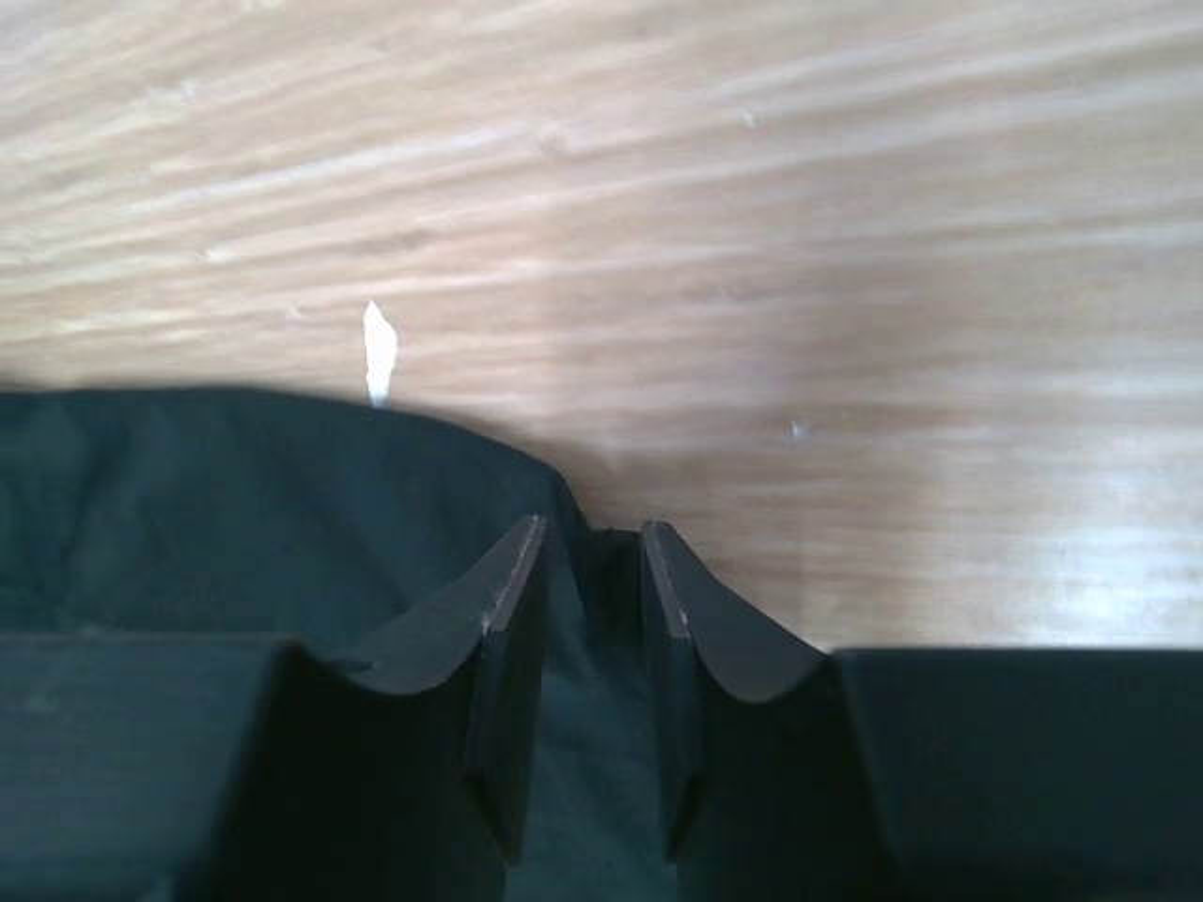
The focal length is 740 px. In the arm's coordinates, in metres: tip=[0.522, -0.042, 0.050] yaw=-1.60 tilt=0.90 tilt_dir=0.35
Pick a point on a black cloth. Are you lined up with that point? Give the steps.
Black cloth: at (173, 508)
Going straight down, the gripper lands at: (644, 519)
Offset right in the picture ≈ -0.165 m
Offset up in the picture ≈ -0.008 m
Picture right, in the arm's axes = (cos(yaw), sin(yaw)) = (cos(-1.60), sin(-1.60)) = (-0.029, -1.000)
Picture up, in the arm's axes = (-sin(yaw), cos(yaw)) = (1.000, -0.029)
Move = offset right × picture right + offset up × picture up = -0.165 × (-0.029, -1.000) + (-0.008) × (1.000, -0.029) = (-0.003, 0.165) m
Goal = tip + move = (0.522, -0.042) + (-0.003, 0.165) = (0.519, 0.123) m
Distance to move = √((-0.003)² + 0.165²) = 0.165 m
Lined up (within 0.02 m)? 0.165 ≥ 0.02, so no
